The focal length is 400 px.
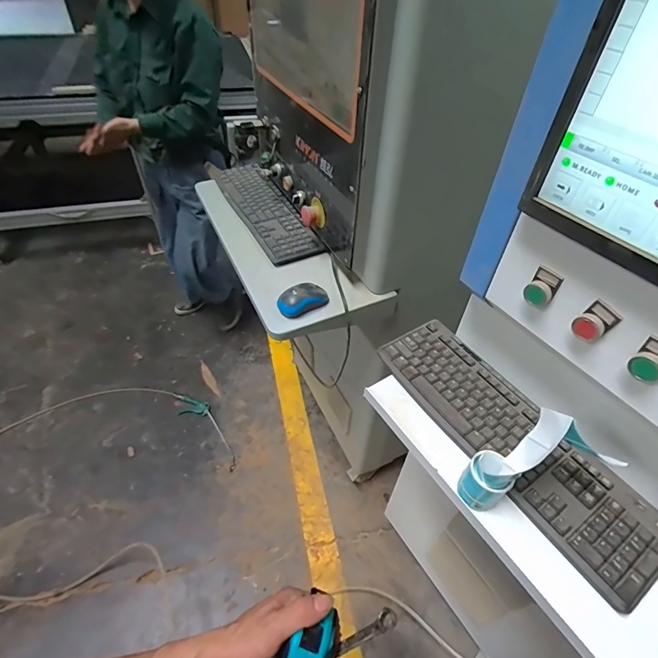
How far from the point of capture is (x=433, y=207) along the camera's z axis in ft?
2.187

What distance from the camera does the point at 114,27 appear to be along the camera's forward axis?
1337mm

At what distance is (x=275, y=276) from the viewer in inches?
31.64

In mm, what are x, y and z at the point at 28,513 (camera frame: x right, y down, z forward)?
(-1132, 695, 1508)

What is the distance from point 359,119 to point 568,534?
0.608m

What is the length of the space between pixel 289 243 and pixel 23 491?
4.973 ft

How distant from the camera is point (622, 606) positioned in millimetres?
434

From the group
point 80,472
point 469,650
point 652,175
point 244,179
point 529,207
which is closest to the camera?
point 652,175

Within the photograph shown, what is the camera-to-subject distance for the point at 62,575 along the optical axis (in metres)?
1.374

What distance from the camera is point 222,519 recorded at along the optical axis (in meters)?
1.514

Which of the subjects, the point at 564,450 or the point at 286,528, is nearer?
the point at 564,450

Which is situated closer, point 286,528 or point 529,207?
point 529,207

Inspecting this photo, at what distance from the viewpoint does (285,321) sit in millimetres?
729

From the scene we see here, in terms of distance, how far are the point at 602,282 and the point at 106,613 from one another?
5.434 ft

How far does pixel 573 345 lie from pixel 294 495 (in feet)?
4.347

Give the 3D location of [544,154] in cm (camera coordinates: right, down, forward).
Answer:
(21.5, -17.4, 39.1)

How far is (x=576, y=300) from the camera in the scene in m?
0.461

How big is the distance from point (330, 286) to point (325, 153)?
0.243 meters

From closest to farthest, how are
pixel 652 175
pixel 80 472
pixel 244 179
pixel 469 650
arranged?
pixel 652 175 < pixel 244 179 < pixel 469 650 < pixel 80 472

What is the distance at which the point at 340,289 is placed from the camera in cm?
77.8

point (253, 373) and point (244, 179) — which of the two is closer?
point (244, 179)

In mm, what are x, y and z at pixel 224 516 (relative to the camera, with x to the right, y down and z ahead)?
(-396, 715, 1520)
